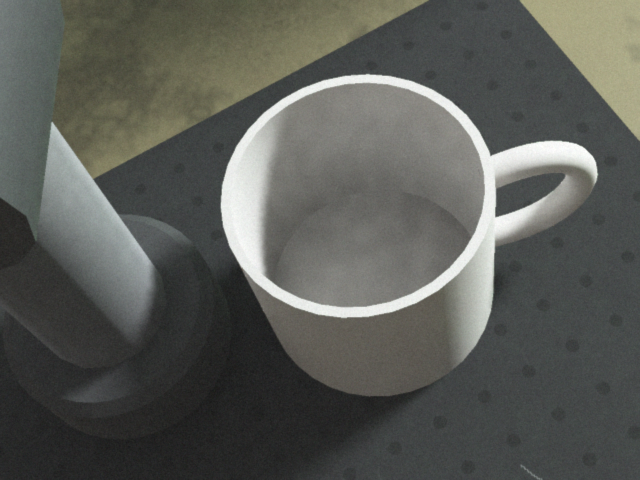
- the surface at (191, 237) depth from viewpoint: 390 mm.
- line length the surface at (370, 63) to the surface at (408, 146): 78 mm.
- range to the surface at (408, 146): 348 mm.
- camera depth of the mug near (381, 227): 375 mm.
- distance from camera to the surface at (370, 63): 413 mm.
